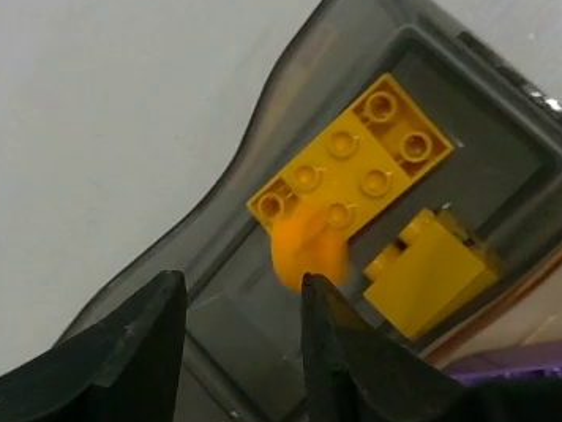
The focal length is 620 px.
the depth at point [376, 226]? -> The estimated depth of point [376, 226] from the camera is 21.3 cm.
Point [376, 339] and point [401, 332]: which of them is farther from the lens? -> For point [376, 339] versus point [401, 332], the deeper object is point [401, 332].
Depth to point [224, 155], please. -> The estimated depth of point [224, 155] from the camera is 23.5 cm.
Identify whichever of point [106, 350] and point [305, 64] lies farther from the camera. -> Of point [106, 350] and point [305, 64], the one farther from the camera is point [305, 64].
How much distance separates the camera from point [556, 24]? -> The distance between the lens and point [556, 24] is 19.1 cm.
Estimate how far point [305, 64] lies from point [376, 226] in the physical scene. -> The actual distance between point [376, 226] and point [305, 64] is close to 7.1 cm.
